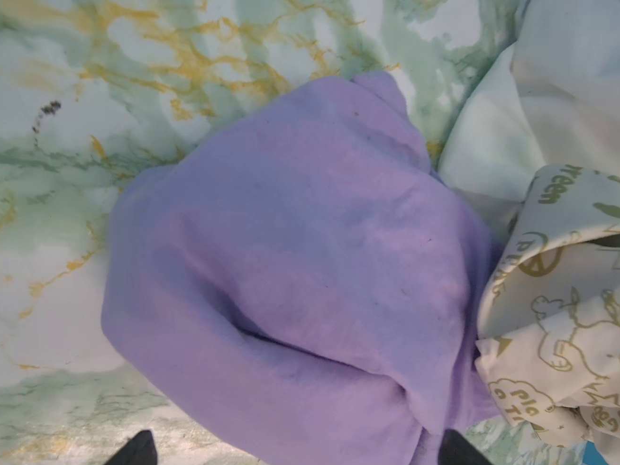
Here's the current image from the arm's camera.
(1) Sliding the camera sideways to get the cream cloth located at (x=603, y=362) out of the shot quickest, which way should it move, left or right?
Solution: Left.
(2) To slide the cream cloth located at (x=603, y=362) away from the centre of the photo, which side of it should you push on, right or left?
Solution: Left.
